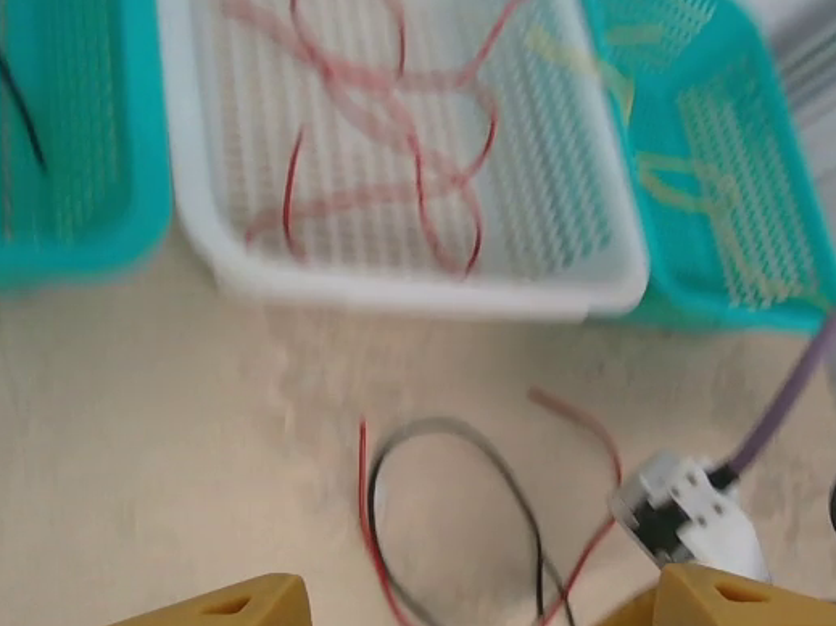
How should the gripper move laterally to back off from the teal basket near [79, 218]: to the right or to the left?
a: right
b: left
a
On which side of the white basket near [562, 245] does the gripper appear in the picture, right or left?
a: left
b: right
a
If a person carried the white basket near [562, 245] to the teal basket near [79, 218], would they be moving it farther from the camera or closer to the camera?
a: closer
b: farther
a
